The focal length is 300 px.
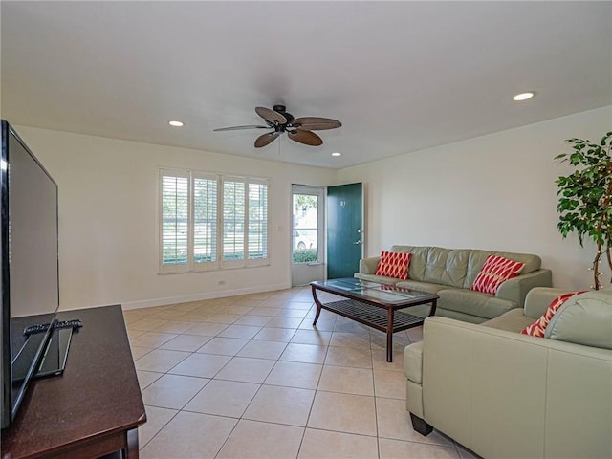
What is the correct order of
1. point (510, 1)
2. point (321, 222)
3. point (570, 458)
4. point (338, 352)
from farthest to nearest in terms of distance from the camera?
point (321, 222) → point (338, 352) → point (510, 1) → point (570, 458)

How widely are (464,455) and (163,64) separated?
10.2 ft

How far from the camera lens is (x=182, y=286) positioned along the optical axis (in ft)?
15.4

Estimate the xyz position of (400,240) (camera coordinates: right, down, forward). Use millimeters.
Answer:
(1572, 184, 5066)

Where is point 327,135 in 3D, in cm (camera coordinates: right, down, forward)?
(28, -122, 392)

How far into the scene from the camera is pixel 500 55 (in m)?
2.10

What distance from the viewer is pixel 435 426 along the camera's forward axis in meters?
1.62

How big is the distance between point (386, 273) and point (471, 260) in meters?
1.12

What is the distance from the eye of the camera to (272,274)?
18.4ft

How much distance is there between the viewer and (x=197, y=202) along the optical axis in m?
4.78

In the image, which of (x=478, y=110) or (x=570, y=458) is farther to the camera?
(x=478, y=110)

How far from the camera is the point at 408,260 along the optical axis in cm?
440

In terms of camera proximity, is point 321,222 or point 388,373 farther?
point 321,222

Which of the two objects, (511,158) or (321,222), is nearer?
(511,158)

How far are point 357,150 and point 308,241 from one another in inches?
91.1

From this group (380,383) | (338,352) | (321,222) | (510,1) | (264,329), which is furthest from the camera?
(321,222)

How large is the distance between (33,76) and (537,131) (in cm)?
489

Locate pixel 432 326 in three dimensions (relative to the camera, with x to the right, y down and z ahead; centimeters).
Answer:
(67, 51, 161)

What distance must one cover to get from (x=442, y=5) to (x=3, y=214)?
209 centimetres

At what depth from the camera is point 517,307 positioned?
2.94 meters

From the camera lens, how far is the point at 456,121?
3.42 metres

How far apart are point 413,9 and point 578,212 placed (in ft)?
8.38

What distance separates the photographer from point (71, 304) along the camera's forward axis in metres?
3.87
